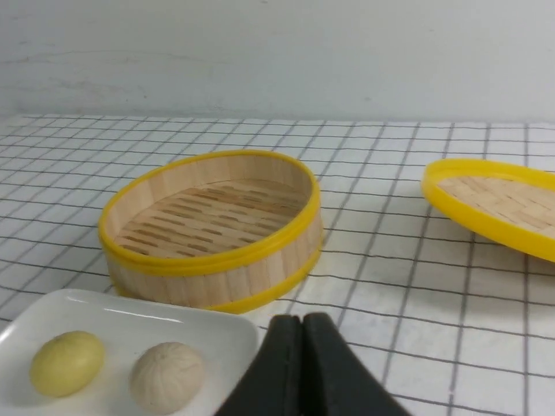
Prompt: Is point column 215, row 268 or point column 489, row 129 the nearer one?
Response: Point column 215, row 268.

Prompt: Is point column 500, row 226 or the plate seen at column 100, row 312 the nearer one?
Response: Point column 500, row 226.

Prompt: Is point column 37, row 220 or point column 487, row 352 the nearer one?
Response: Point column 487, row 352.

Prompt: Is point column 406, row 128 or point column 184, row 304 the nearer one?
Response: Point column 184, row 304.

